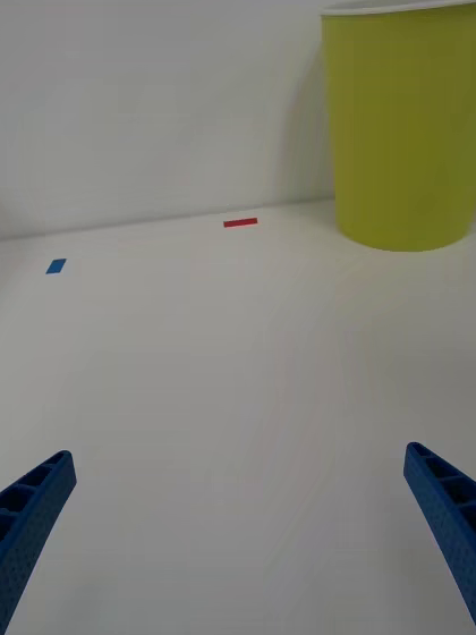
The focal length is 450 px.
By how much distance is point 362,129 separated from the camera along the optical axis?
16.83 inches

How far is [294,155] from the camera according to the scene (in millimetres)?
606

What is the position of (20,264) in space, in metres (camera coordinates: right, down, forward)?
(-0.279, -0.068, 0.577)

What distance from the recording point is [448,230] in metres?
0.481

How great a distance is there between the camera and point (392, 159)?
0.428 m

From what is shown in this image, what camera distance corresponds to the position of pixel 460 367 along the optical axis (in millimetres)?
341

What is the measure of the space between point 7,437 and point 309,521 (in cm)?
23.2

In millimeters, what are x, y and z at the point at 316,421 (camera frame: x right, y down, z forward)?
(56, 74, 316)

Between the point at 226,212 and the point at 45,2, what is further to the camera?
the point at 226,212

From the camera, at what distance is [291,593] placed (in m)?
0.226

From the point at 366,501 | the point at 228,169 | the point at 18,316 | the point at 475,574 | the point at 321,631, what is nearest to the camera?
the point at 475,574

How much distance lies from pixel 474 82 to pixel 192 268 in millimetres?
324

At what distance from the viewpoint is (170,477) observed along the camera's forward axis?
28.9 cm

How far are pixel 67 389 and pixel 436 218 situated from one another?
0.399 meters

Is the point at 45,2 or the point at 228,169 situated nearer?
the point at 45,2

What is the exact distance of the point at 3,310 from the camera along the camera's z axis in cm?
48.6

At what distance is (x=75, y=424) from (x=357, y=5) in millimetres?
499

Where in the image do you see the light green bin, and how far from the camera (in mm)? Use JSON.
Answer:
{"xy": [415, 127], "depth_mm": 403}
